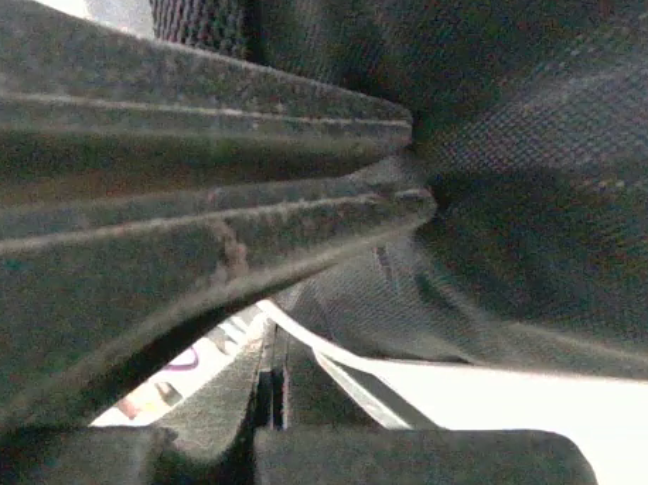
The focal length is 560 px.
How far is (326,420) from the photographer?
0.251ft

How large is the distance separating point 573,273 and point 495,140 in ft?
0.07

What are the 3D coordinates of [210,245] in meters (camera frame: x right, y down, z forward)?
(-0.009, 0.000, 0.043)

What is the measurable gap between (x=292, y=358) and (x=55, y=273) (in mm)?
76

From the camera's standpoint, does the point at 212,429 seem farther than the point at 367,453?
Yes

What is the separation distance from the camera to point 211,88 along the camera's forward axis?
47 millimetres

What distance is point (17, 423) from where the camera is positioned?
3.2cm

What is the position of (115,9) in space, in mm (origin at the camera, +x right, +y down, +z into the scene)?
(-50, -56, 132)

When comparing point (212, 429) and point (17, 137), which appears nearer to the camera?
point (17, 137)

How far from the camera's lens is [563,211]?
72mm

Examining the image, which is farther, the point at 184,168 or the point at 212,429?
the point at 212,429

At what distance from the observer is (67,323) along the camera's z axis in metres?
0.03

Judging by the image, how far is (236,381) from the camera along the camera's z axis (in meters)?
0.09

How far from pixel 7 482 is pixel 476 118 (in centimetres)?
6.7

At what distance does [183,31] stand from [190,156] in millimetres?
73

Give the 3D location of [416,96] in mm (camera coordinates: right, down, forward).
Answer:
(13, -21, 81)

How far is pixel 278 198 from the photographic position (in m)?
0.05

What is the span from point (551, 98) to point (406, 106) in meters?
0.02

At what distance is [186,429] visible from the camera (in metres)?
0.07

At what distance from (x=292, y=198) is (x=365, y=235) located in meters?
0.01

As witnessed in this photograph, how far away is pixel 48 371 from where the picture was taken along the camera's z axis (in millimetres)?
32
